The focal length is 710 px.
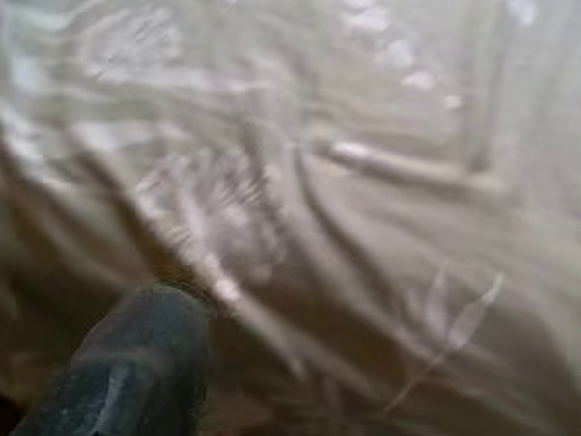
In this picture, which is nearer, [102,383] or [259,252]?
[102,383]

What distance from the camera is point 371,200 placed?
34.4 centimetres

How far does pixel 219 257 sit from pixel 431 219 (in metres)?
0.106

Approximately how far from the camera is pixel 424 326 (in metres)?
0.318

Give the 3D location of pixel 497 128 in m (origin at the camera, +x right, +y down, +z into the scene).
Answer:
(0.107, -0.046, 0.357)

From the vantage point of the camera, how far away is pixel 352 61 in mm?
388

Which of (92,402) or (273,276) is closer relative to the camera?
(92,402)

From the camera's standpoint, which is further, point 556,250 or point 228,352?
point 228,352

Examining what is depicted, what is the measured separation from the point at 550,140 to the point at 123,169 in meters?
0.221

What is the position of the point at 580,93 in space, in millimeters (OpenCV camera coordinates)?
(154, -66, 365)

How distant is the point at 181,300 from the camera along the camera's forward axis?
98 millimetres

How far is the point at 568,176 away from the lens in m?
0.339

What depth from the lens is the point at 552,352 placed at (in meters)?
0.301

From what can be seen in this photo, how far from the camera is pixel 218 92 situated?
1.268 ft

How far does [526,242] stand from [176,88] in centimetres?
20.2

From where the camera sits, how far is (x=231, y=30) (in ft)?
1.337

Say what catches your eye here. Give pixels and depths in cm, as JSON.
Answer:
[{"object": "beige leaf-patterned bedsheet", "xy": [485, 87], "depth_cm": 37.2}]

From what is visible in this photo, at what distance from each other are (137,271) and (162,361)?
293 millimetres
